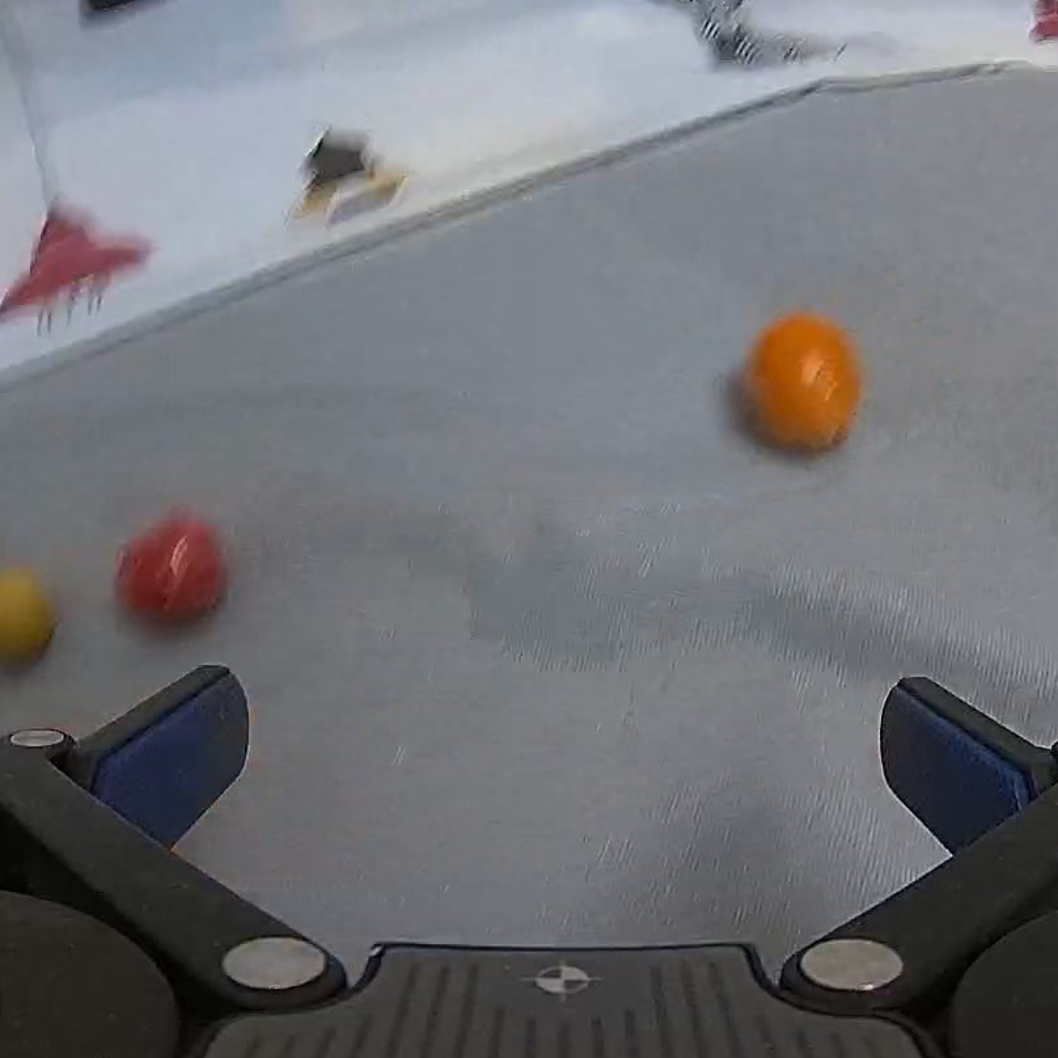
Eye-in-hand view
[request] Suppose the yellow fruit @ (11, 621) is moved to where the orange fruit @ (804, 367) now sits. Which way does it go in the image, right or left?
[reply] right
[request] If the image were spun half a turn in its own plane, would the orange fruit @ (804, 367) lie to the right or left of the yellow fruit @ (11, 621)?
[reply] left
